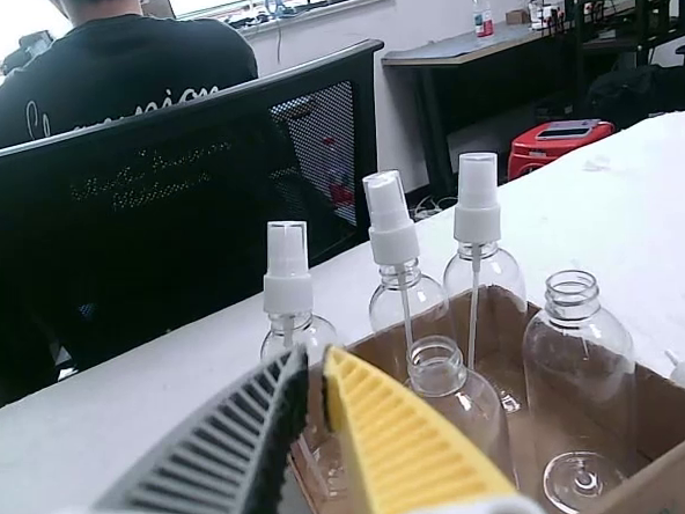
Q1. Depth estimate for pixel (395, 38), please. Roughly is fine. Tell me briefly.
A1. 284 cm, roughly.

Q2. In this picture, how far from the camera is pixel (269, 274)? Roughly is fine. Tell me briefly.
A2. About 25 cm.

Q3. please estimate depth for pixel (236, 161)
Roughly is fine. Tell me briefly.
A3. Around 63 cm.

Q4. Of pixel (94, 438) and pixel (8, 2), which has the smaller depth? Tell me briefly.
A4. Looks like pixel (94, 438).

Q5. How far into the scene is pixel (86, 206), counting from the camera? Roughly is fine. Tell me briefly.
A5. 57 cm.

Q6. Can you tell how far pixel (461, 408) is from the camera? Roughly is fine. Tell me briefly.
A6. Somewhere near 19 cm.

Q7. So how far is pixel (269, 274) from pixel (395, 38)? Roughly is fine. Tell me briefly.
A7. Somewhere around 288 cm.

